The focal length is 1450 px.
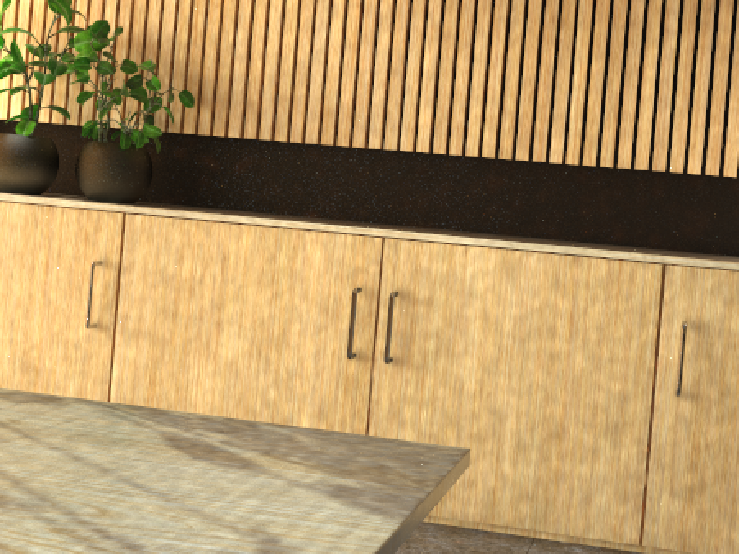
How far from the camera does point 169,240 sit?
21.9 feet

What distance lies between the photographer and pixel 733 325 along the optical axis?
20.2 feet

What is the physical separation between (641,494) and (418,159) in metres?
2.00

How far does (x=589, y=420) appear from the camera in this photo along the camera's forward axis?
631cm

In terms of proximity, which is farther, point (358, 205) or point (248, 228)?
point (358, 205)

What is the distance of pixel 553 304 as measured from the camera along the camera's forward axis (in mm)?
6321

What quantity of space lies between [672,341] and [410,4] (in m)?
2.10

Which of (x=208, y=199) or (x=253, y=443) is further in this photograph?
(x=208, y=199)

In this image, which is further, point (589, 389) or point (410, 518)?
point (589, 389)

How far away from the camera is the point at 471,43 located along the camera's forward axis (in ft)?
22.8

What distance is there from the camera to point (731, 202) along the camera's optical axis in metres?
6.92

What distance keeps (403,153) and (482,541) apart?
6.63ft

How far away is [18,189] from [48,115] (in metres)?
0.57

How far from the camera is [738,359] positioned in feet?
20.2

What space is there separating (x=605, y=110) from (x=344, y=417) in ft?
6.17

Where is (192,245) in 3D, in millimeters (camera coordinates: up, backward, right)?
(148, -6660, -813)

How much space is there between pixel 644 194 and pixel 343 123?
1.49 m

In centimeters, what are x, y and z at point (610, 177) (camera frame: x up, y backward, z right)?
(48, -704, 116)

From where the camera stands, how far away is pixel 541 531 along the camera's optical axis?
21.0ft

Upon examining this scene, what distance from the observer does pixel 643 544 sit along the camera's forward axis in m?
6.29

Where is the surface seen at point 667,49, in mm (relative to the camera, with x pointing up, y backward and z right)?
(1058, -6755, 1388)

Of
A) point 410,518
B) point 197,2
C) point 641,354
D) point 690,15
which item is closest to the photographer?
point 410,518

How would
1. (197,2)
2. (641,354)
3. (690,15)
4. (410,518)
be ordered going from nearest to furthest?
(410,518), (641,354), (690,15), (197,2)
